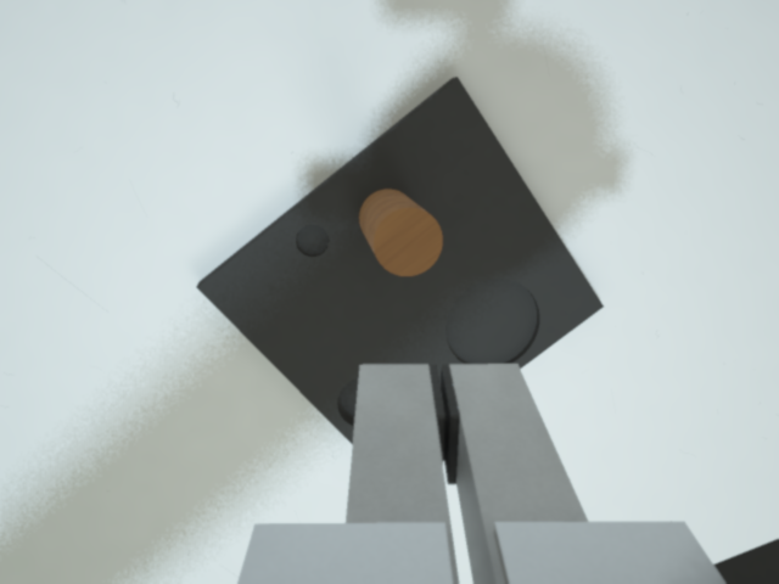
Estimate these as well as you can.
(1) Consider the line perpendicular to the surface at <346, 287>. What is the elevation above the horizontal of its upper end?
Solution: 90°
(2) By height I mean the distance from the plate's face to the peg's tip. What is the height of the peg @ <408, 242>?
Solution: 4.4cm
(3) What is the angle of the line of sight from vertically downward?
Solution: 21°
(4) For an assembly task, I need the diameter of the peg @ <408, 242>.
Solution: 2.3cm
